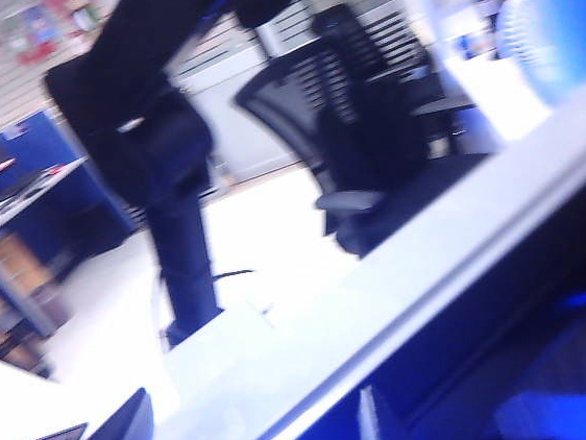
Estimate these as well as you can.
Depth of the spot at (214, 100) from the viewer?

3.45 metres.

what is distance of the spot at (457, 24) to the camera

1.39 metres.

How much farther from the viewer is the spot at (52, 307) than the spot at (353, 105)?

1.79 metres.

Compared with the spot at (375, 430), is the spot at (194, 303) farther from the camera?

Yep.

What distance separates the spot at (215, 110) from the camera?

3.48 metres.

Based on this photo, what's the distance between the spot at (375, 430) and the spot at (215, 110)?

3.55 metres.

